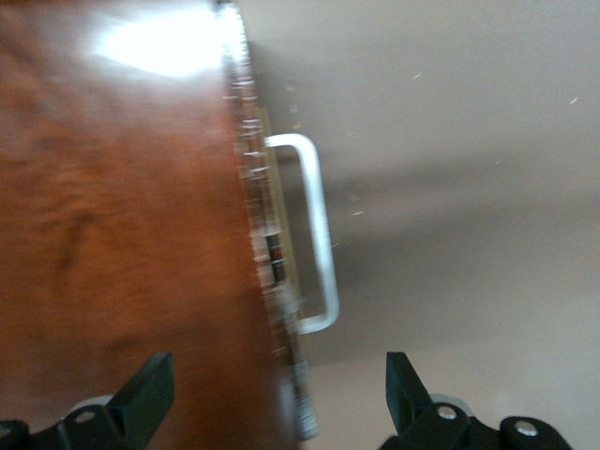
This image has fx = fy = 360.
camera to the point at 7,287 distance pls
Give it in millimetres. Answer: 228 millimetres
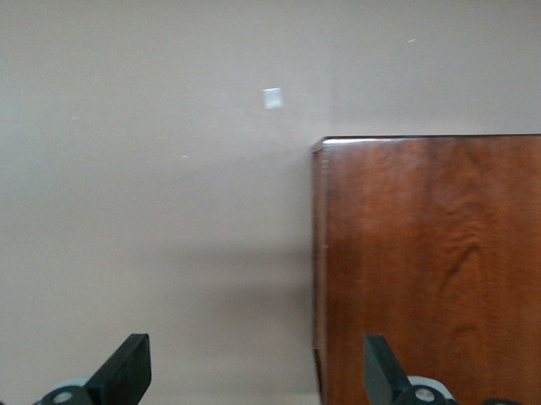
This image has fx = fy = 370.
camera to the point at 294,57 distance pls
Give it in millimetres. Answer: 560 millimetres
